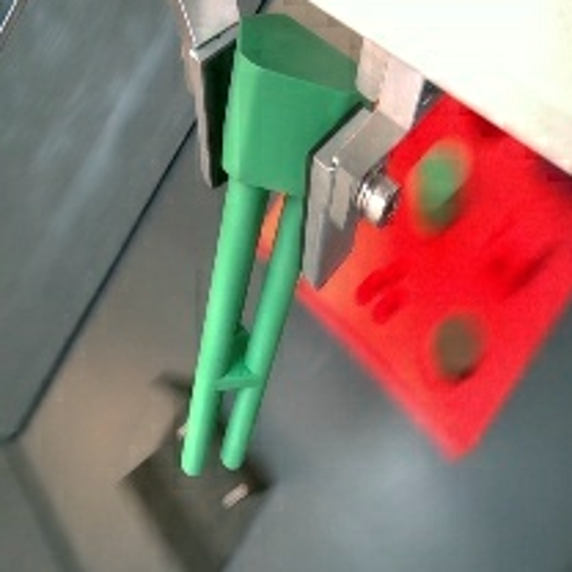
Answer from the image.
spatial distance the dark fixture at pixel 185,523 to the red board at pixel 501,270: 33.9cm.
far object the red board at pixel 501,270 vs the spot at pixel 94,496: The spot at pixel 94,496.
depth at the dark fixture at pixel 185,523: 42.8cm.
